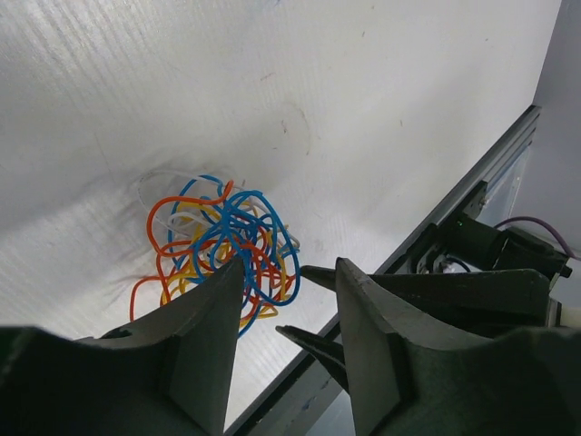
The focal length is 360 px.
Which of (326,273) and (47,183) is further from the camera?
(326,273)

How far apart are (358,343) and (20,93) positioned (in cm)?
14.1

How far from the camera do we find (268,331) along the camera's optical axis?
30.4 centimetres

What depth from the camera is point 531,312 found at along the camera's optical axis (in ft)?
0.512

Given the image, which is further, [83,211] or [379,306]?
[83,211]

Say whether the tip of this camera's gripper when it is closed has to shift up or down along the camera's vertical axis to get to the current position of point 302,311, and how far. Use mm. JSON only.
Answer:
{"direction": "down", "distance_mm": 64}

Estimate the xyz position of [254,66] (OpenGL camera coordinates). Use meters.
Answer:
(-0.020, 0.082, -0.187)

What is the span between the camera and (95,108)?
14.3 centimetres

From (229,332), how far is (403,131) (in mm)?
272

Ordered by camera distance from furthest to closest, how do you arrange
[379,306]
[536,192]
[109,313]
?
[536,192] → [109,313] → [379,306]

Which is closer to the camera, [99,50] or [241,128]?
[99,50]

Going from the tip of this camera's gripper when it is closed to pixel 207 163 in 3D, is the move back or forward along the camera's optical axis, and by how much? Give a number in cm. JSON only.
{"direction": "forward", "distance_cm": 4.2}

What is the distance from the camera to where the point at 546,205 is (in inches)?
29.17

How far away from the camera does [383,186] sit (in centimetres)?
34.0

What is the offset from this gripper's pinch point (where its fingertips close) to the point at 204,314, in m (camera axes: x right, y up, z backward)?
(-0.020, -0.005, 0.064)

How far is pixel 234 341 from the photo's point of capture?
122 mm

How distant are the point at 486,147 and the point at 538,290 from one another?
1.339ft

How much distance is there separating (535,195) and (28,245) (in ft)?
2.844

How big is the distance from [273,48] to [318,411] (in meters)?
0.432

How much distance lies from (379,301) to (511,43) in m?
0.461

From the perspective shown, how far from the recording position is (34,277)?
154 millimetres

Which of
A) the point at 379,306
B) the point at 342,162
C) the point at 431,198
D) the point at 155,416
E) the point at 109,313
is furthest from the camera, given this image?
the point at 431,198

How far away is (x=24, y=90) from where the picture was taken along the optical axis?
0.125m

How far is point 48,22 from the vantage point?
122mm

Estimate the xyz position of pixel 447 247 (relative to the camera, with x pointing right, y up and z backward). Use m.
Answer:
(0.222, -0.034, -0.511)

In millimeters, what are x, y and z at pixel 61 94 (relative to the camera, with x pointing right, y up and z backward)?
(-87, 49, -133)

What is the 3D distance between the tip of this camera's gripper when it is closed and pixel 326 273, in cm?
6.3
